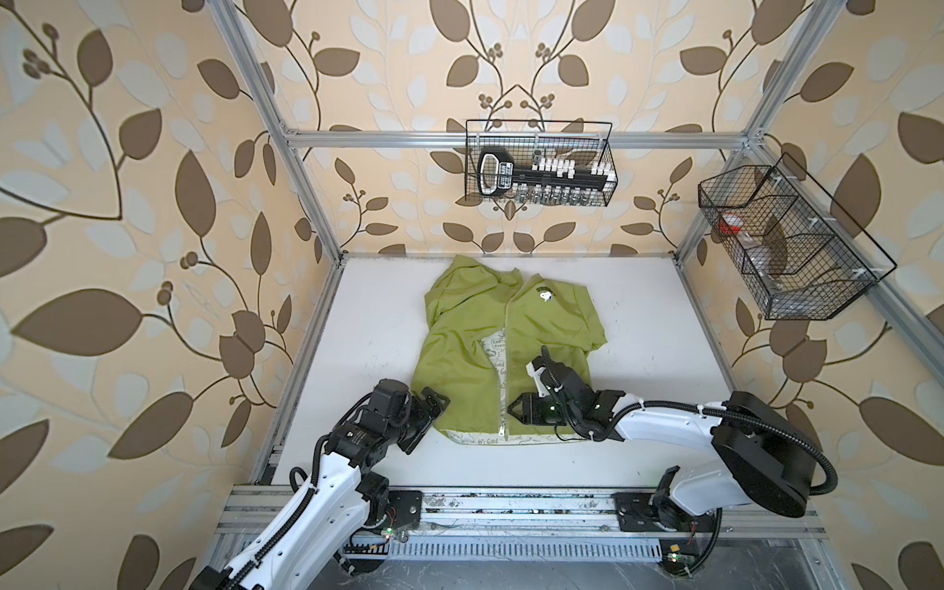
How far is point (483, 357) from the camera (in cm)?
96.2
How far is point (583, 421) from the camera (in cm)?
65.9
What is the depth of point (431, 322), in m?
1.005
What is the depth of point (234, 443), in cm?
78.3
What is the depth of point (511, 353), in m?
0.999
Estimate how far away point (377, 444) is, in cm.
59.6
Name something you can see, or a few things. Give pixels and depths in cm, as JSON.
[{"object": "aluminium base rail", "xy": [459, 514], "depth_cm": 76.6}]
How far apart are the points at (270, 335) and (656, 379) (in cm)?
100.7
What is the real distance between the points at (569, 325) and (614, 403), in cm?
36.1
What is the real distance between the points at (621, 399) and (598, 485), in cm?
28.3
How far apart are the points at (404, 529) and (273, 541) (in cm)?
33.9
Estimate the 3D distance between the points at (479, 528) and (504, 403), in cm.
26.7
